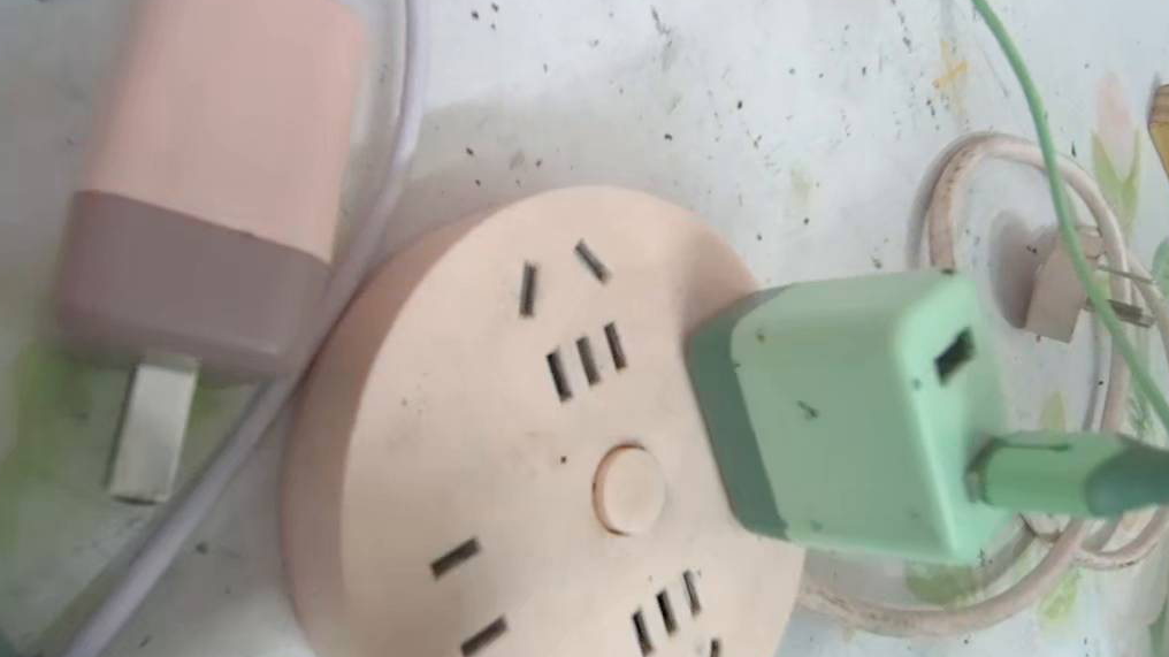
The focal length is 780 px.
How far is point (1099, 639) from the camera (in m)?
0.317
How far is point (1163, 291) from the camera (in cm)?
38.1
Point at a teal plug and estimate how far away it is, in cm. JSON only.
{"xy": [840, 375], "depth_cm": 11.7}
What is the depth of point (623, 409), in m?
0.134
